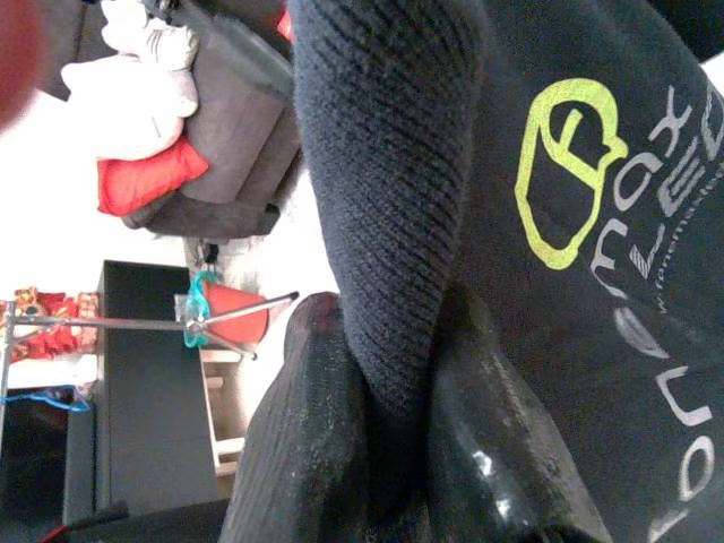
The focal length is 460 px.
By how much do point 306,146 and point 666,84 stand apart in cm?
18.7

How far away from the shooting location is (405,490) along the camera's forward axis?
69 mm

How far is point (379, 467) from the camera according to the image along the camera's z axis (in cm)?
6.7

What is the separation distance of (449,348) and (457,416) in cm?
1.1

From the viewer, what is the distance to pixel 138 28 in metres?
0.99

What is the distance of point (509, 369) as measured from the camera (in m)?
0.06

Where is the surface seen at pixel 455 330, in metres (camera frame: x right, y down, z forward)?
(0.013, 0.009, 0.067)

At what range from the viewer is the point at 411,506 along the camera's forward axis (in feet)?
0.23

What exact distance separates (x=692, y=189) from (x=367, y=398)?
21.8cm

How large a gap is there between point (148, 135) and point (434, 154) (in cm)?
114.9

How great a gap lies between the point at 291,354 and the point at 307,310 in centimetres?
1.1

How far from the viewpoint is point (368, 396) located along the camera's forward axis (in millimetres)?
64

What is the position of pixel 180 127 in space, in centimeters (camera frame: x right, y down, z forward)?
(-43.4, -33.6, 107.1)

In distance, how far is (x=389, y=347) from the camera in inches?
2.42

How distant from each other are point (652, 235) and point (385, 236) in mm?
196

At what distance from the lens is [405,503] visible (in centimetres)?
7.0

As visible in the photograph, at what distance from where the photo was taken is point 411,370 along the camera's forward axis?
63 mm

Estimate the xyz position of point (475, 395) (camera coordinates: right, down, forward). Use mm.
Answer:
(14, 16, 58)
